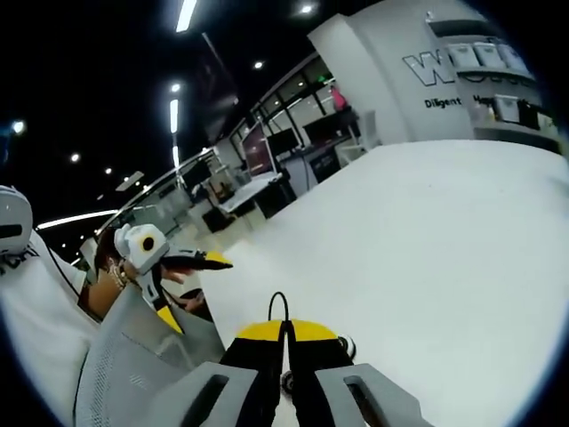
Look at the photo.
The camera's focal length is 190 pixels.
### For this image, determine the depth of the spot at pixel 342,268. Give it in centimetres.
The depth is 31.2 cm.

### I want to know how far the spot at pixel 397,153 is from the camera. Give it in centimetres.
About 71.4 cm.

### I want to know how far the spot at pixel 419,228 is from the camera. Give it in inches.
Approximately 11.6 in.

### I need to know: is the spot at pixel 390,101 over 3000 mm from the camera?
Nope.

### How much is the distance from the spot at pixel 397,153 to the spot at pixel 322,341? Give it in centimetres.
Roughly 89.5 cm in a straight line.

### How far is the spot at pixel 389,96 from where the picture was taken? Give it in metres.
Maybe 1.496 m.

